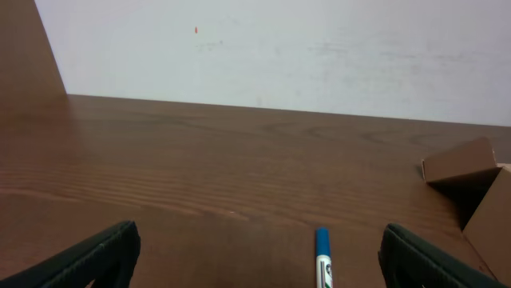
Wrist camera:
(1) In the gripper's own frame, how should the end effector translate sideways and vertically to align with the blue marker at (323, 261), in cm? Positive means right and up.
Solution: (7, -15)
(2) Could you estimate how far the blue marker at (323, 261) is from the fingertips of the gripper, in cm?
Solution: 20
